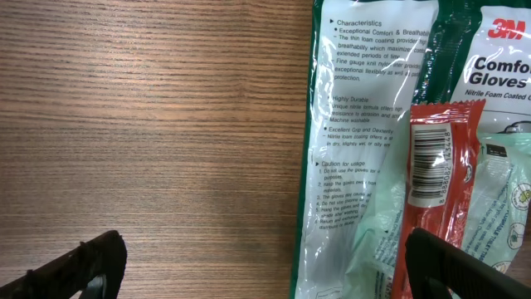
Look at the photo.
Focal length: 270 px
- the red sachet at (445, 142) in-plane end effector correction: 0.066m to the right, then 0.032m up
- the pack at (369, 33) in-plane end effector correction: 0.048m to the right, then 0.066m up
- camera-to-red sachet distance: 0.097m
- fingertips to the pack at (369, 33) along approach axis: 0.062m
